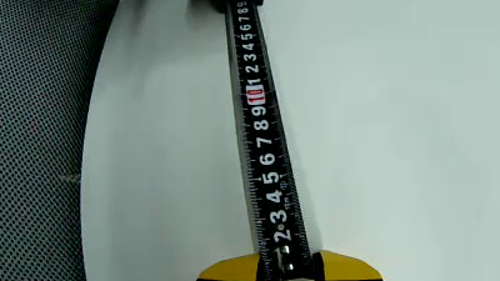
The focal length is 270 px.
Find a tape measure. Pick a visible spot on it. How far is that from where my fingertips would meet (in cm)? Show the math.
Where the fingertips would meet: pixel (298, 242), depth ≈ 12.5 cm
Tape measure: pixel (275, 210), depth ≈ 11.4 cm
Ahead = object depth - fingertip depth = 11.4 - 12.5 = -1.1 cm
Right of the fingertips ≈ -1.1 cm
Down from the fingertips ≈ -2.2 cm
Straight-line distance = √(ahead² + right² + down²) = √((-1.1)² + (-1.1)² + (-2.2)²) = 2.7 cm
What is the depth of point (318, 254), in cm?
10.2
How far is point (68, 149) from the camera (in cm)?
16.6
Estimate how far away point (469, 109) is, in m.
0.16
